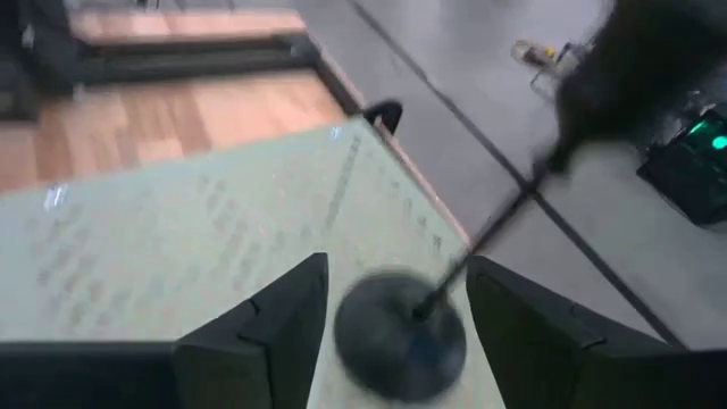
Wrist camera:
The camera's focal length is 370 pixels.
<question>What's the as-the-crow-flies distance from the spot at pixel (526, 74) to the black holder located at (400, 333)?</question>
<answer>The distance is about 291.3 cm.</answer>
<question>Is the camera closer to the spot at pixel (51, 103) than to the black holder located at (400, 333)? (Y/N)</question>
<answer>N</answer>
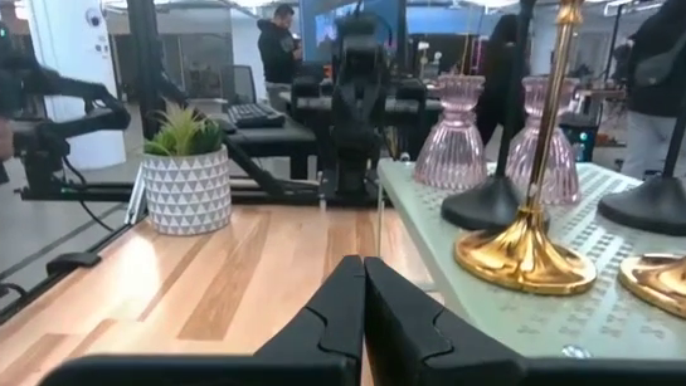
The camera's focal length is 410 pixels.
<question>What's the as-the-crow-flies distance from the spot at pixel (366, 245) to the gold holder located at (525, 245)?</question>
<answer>The distance is about 39.5 cm.</answer>
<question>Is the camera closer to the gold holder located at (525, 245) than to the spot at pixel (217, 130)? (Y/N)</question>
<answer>Y</answer>
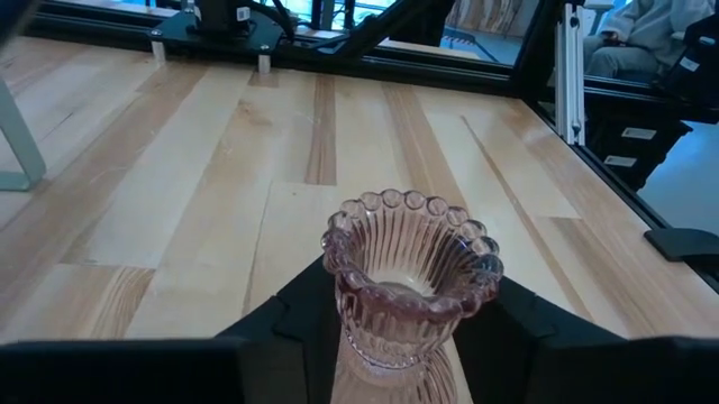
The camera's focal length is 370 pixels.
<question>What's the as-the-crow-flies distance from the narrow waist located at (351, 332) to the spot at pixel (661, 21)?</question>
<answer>The distance is about 237.4 cm.</answer>
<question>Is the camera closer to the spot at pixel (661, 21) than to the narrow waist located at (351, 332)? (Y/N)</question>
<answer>N</answer>
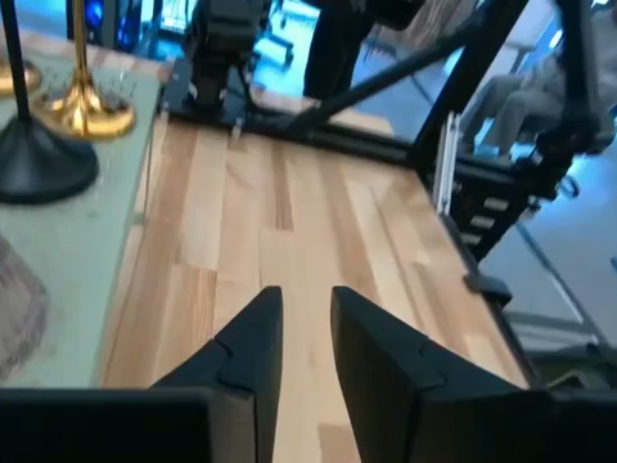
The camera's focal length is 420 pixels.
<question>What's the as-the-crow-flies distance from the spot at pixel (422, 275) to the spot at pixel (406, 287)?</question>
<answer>The distance is about 3.5 cm.</answer>
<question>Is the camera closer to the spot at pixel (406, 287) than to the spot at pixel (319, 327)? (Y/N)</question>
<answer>N</answer>
